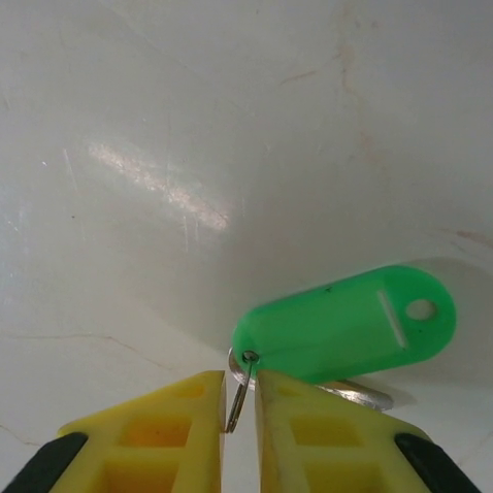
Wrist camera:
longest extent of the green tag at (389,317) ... 0.048 metres.
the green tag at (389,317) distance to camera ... 0.081 metres.
